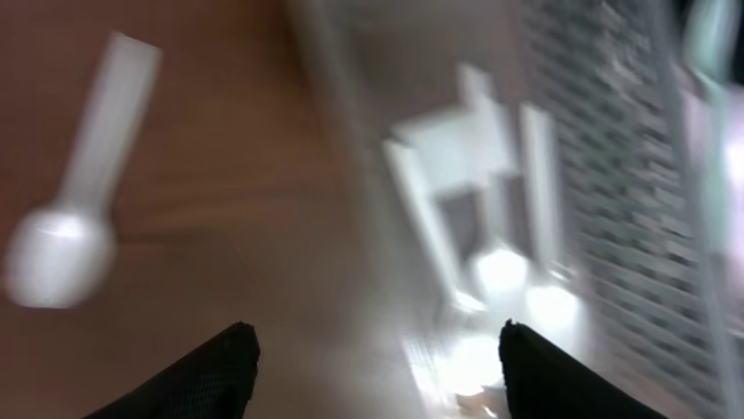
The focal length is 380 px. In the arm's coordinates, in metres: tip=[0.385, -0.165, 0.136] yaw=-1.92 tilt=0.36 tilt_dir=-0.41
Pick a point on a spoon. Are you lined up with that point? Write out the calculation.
Spoon: at (63, 244)
Going straight down, the gripper lands at: (367, 243)
Offset right in the picture ≈ -0.182 m
Offset up in the picture ≈ -0.001 m
Picture right, in the arm's axes = (cos(yaw), sin(yaw)) = (cos(-1.92), sin(-1.92)) = (-0.342, -0.940)
Picture up, in the arm's axes = (-sin(yaw), cos(yaw)) = (0.940, -0.342)
Move = offset right · picture right + offset up · picture up = -0.182 · (-0.342, -0.940) + (-0.001) · (0.940, -0.342) = (0.061, 0.171) m
New position = tip + move = (0.385, -0.165) + (0.061, 0.171) = (0.446, 0.006) m
Distance to move = √(0.061² + 0.171²) = 0.182 m
Lined up (within 0.02 m)? 0.182 ≥ 0.02, so no
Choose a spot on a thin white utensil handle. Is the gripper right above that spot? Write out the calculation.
Thin white utensil handle: at (120, 94)
Going straight down, the gripper lands at: (367, 243)
Offset right in the picture ≈ -0.148 m
Offset up in the picture ≈ 0.088 m
Picture right, in the arm's axes = (cos(yaw), sin(yaw)) = (cos(-1.92), sin(-1.92)) = (-0.342, -0.940)
Picture up, in the arm's axes = (-sin(yaw), cos(yaw)) = (0.940, -0.342)
Move = offset right · picture right + offset up · picture up = -0.148 · (-0.342, -0.940) + 0.088 · (0.940, -0.342) = (0.133, 0.109) m
New position = tip + move = (0.385, -0.165) + (0.133, 0.109) = (0.518, -0.056) m
Distance to move = √(0.133² + 0.109²) = 0.172 m
Lined up (within 0.02 m)? 0.172 ≥ 0.02, so no
